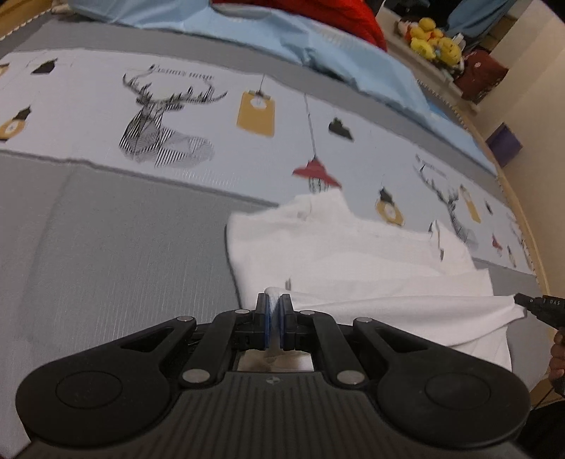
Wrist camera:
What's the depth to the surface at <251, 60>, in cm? Looks like 50.0 cm.
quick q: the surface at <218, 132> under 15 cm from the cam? No.
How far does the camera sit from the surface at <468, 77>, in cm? It's 103.3 cm away.
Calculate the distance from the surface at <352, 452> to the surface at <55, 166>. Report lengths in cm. ~35.7 cm
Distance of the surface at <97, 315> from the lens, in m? It's about 0.185 m away.
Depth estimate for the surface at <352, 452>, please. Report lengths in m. It's roughly 0.036 m from the lens.
